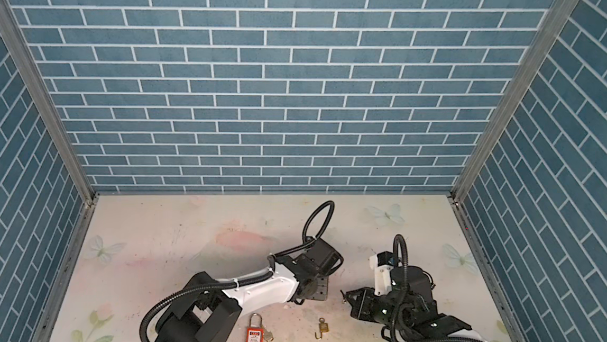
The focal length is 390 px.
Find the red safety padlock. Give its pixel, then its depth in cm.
(255, 334), 91.7 cm
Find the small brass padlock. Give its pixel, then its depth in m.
(323, 326), 0.942 m
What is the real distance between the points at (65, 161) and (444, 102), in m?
1.07
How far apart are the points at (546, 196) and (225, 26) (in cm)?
83.3
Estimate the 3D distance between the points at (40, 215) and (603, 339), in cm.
128.8
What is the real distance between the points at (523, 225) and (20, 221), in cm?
123.7
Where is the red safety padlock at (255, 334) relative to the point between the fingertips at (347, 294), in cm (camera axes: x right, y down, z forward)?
-21.0, 10.1, 3.5
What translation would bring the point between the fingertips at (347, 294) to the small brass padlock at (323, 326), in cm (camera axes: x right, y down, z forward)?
-4.4, 8.8, 6.0
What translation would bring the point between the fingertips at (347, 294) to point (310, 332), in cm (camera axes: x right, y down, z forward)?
-7.6, 10.1, 5.9
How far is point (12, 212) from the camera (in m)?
0.90
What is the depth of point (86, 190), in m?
1.23
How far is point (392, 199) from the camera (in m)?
1.23
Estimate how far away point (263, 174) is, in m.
1.22
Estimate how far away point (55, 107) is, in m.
1.03
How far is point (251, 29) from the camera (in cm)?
87.9
